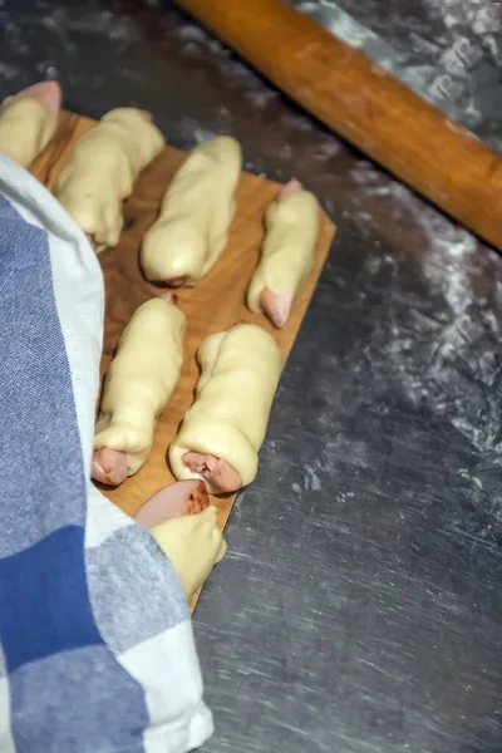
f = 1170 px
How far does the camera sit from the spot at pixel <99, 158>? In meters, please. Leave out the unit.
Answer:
0.709
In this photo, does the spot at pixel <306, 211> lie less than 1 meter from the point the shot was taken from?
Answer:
yes
